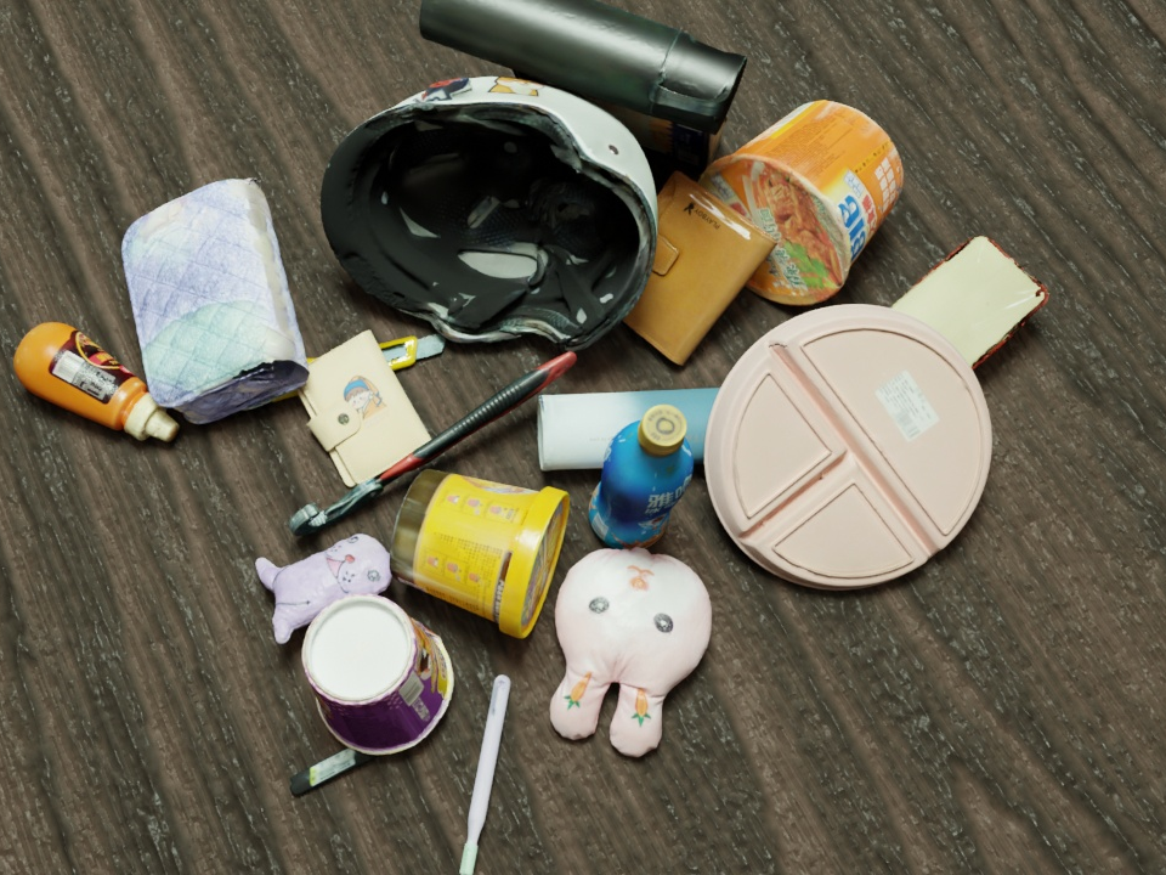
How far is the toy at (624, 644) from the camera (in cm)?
87.1
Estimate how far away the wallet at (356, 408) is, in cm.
95.3
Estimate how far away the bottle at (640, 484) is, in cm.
82.8
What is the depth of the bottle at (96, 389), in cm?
96.0
